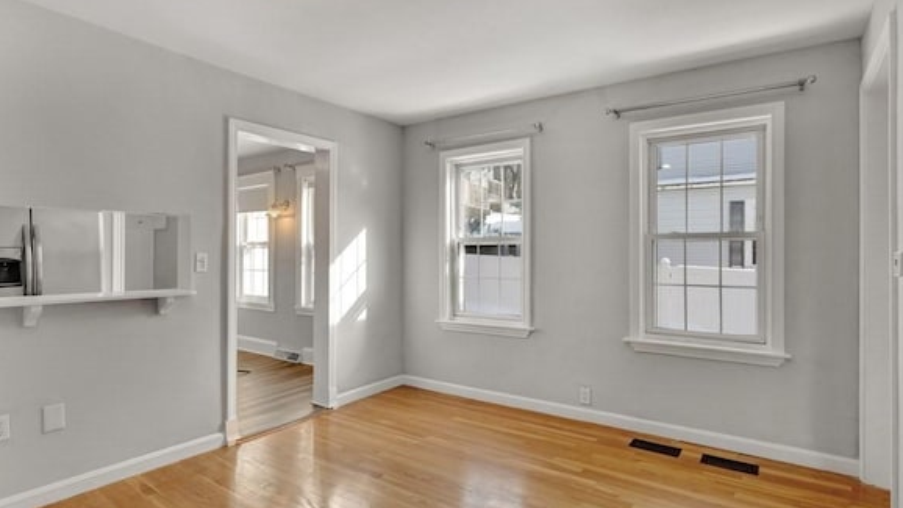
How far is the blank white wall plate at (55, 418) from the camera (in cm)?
271.0
